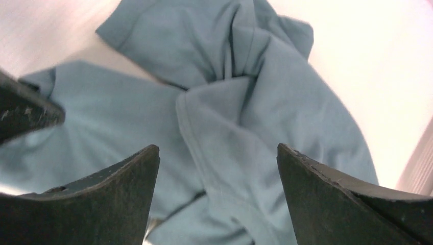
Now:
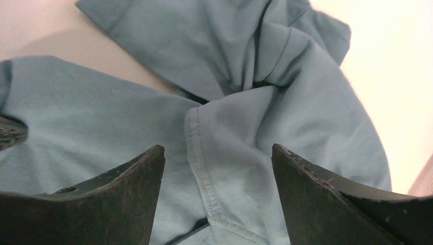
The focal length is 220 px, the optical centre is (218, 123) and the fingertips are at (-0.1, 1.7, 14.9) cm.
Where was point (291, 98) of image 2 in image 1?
[261, 82]
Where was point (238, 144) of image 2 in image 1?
[223, 123]
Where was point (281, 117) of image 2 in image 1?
[256, 98]
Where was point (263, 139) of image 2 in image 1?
[245, 118]
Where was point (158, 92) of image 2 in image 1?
[156, 85]
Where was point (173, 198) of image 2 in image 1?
[174, 169]
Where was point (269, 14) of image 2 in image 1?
[236, 20]
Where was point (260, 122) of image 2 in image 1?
[241, 105]
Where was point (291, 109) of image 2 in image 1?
[263, 91]
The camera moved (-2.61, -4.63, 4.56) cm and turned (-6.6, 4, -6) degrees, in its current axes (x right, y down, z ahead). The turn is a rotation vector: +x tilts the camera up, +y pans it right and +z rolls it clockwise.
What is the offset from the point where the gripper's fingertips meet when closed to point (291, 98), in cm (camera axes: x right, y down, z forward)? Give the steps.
Same point in image 1: (261, 82)
Lens distortion: small
Corrected for the turn = (261, 82) rotated by (6.6, -4, 6) degrees = (252, 60)
Shift in x = 252 - 291 = -39 px
Pixels from centre = 252 - 218 = 34 px
Depth = (focal length * move right - pixels from centre * move ahead) / shift = (220 * (-2.61) - 34 * 4.56) / (-39) = (-574.2 - 155.04) / (-39) = -729.24 / (-39) = 18.7 cm
Right of the camera = (x - centre x) * depth / focal length = (291 - 218) * 18.7 / 220 = 6.2 cm
Down from the camera = (y - centre y) * depth / focal length = (98 - 123) * 18.7 / 220 = -2.1 cm
From the fingertips = (right, down, depth) - fingertips = (6.2, -2.1, 18.7) - (-0.1, 1.7, 14.9) = (6.3, -3.8, 3.8) cm
Between the fingers? no
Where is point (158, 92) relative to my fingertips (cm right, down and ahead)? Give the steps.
Same point in image 1: (156, 85)
Lens distortion: small
Corrected for the turn = (156, 85) rotated by (6.6, -4, 6) degrees = (143, 50)
Shift in y = 50 - 92 = -42 px
Pixels from centre = 50 - 123 = -73 px
Depth = (focal length * move down - pixels from centre * move ahead) / shift = (220 * (-4.63) - (-73) * 4.56) / (-42) = (-1018.6 - (-332.88)) / (-42) = -685.72 / (-42) = 16.3 cm
Right of the camera = (x - centre x) * depth / focal length = (158 - 218) * 16.3 / 220 = -4.4 cm
Down from the camera = (y - centre y) * depth / focal length = (92 - 123) * 16.3 / 220 = -2.3 cm
From the fingertips = (right, down, depth) - fingertips = (-4.4, -2.3, 16.3) - (-0.1, 1.7, 14.9) = (-4.3, -4.0, 1.4) cm
Between the fingers? no
